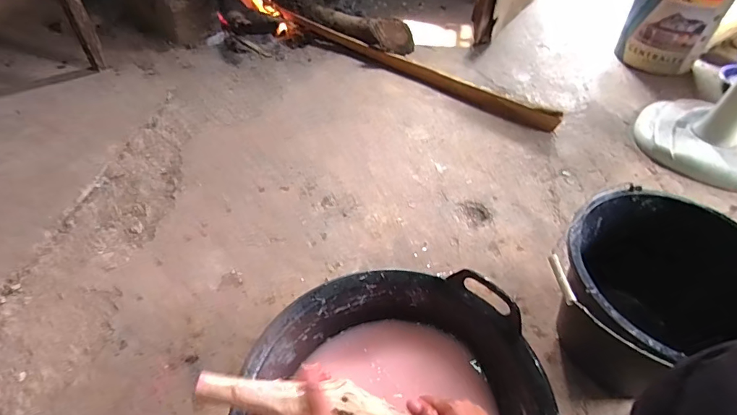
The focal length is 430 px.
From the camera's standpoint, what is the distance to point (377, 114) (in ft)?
4.167

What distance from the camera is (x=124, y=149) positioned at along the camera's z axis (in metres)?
1.167

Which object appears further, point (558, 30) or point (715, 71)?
point (558, 30)

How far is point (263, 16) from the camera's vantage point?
5.435 feet

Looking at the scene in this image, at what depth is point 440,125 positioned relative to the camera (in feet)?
4.063

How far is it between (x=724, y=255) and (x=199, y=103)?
1.335 m

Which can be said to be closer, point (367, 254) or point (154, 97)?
point (367, 254)

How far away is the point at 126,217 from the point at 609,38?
67.20 inches

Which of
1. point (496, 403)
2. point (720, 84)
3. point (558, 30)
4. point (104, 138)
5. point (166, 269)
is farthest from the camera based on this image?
point (558, 30)

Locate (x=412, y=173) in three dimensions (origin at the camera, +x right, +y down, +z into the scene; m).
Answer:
(0.117, -0.090, 1.115)

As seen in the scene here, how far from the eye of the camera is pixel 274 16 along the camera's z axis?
63.92 inches

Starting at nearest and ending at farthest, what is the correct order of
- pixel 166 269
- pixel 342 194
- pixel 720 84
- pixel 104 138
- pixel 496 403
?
pixel 496 403 < pixel 166 269 < pixel 342 194 < pixel 104 138 < pixel 720 84

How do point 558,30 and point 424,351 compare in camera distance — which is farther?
point 558,30

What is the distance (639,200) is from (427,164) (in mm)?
518

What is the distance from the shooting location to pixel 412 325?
2.436 feet

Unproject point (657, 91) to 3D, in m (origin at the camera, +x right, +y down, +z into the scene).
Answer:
(0.966, -0.387, 1.387)

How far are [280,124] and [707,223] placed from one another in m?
1.025

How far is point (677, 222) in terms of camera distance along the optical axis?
2.394 feet

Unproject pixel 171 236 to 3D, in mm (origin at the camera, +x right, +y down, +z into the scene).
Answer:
(-435, 62, 972)

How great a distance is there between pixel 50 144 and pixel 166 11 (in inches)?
24.24

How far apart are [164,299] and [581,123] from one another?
1180 mm

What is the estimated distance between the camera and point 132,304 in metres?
0.852

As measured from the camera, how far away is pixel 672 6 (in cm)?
122.9
